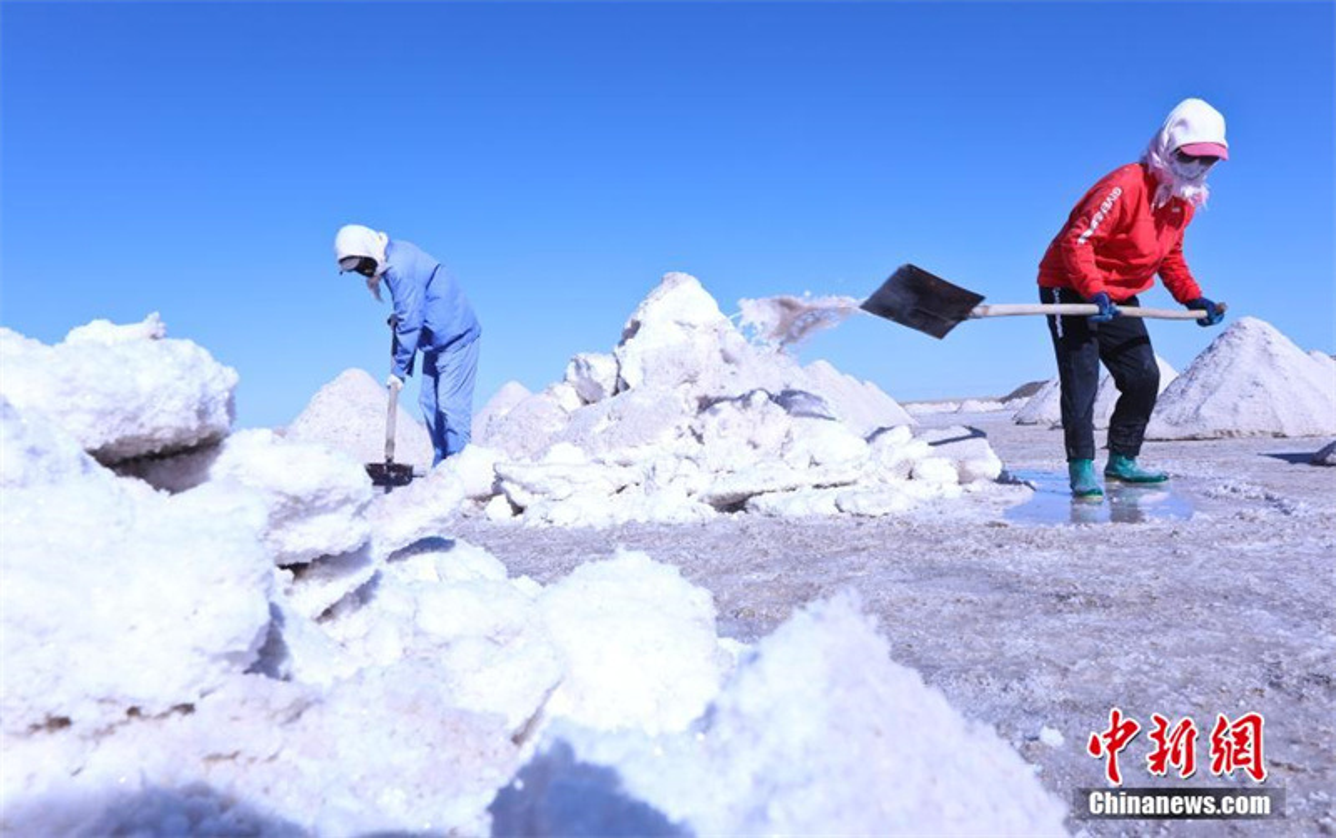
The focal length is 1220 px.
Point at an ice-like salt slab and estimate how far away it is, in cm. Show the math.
Pixel: (284, 488)
Edge pixels: (129, 464), (369, 526)
Size in the image = √((369 - 129)² + (526 - 464)²) = 248 px
True size ≈ 47.4 cm
Distance from the camera = focal length × true size / size in the image = 1220 × 47.4 / 248 = 233.2 cm
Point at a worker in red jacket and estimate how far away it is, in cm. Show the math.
Pixel: (1123, 272)
Edge pixels: (1072, 493), (1183, 102)
Size in the image = √((1183 - 1072)² + (493 - 102)²) = 406 px
True size ≈ 156.0 cm
Distance from the camera = focal length × true size / size in the image = 1220 × 156.0 / 406 = 468.8 cm
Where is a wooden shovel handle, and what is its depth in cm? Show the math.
Pixel: (1088, 309)
Edge pixels: (974, 309), (1221, 312)
Size in the image = √((1221 - 974)² + (312 - 309)²) = 247 px
True size ≈ 98.7 cm
Distance from the camera = focal length × true size / size in the image = 1220 × 98.7 / 247 = 487.5 cm
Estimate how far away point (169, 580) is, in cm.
198.2
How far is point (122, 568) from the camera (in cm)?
199.1
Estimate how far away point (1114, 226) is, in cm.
465.7
